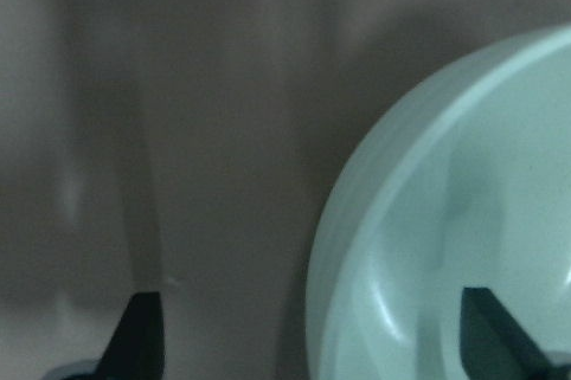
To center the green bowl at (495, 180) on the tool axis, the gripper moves 5.6 centimeters right and 3.6 centimeters up.
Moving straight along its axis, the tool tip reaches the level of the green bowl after 0.9 centimeters.
